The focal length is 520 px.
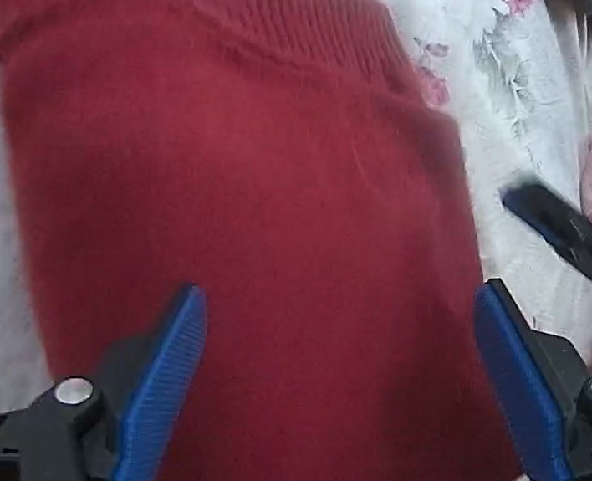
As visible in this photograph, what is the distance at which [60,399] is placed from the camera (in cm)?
7.8

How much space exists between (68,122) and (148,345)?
87 mm

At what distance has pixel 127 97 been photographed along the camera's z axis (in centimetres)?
15.9

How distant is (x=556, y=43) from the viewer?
0.582m

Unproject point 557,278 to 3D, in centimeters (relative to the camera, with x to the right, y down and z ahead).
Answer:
(25.8, 4.5, 46.7)

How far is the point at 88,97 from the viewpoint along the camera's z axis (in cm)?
15.2

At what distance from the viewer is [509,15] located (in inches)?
18.11

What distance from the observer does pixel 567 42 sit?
0.593 m

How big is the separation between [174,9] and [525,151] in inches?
14.56

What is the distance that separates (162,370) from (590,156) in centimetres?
66.3

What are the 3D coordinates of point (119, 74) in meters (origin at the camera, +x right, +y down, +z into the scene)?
(-0.060, -0.053, 0.158)

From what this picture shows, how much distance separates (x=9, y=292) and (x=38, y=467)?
0.116 metres

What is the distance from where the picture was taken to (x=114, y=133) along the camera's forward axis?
0.154 meters

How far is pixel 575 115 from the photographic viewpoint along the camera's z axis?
592 mm

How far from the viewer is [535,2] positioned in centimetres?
53.5

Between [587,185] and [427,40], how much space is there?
374 millimetres

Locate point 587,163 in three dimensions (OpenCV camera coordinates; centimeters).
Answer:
(38.2, -9.0, 59.3)
